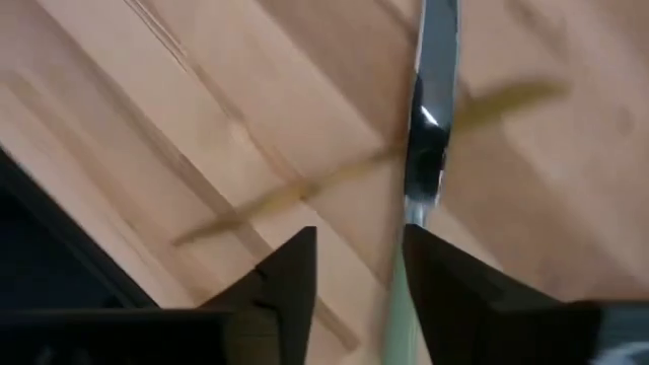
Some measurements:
Q: How far must I translate sideways so my jaws align with the pale green-handled knife seen at [436, 64]?
A: Right 3.6 cm
Q: Advance the TCP 10 cm along its approach direction: would it remain short of the pale green-handled knife seen at [436, 64]? (yes/no)
A: No
Q: Relative to the claw's center line in the wrist camera, how far up or down is the pale green-handled knife seen at [436, 64]?
A: Up 5.4 cm
